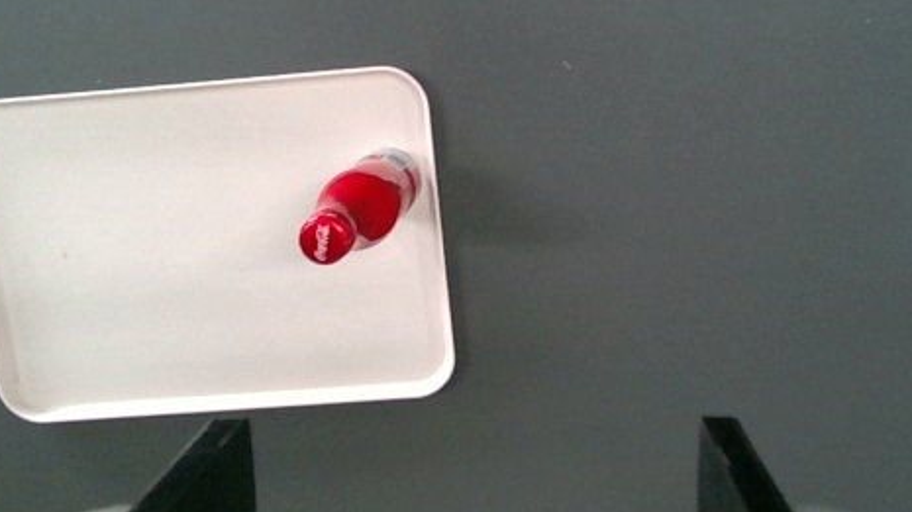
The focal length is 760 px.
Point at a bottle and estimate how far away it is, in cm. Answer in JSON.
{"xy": [363, 201], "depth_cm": 46.4}
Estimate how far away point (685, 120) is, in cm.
58.9
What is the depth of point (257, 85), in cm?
58.4
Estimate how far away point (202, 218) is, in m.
0.60
